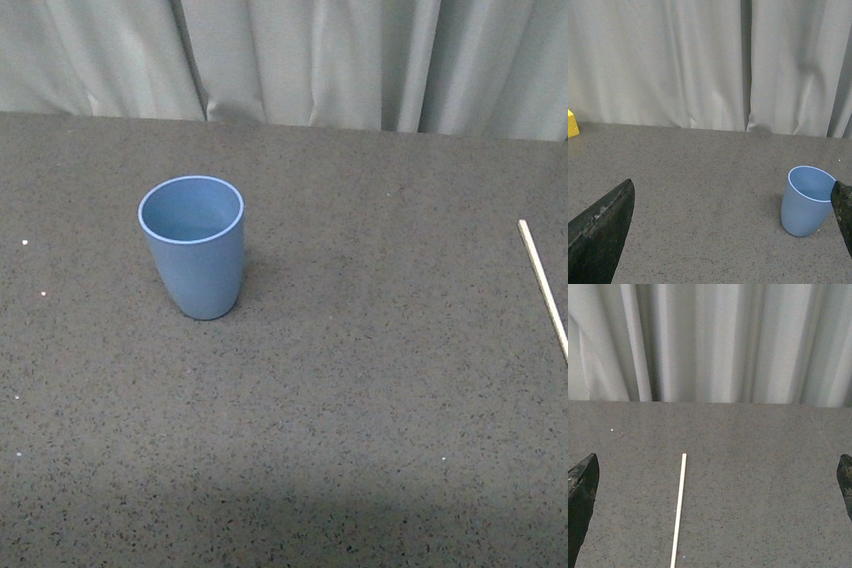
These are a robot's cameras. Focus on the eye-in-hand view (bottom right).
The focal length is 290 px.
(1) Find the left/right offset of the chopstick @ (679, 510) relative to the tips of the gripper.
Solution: left 0.023 meters
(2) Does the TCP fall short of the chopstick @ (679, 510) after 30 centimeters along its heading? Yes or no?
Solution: no
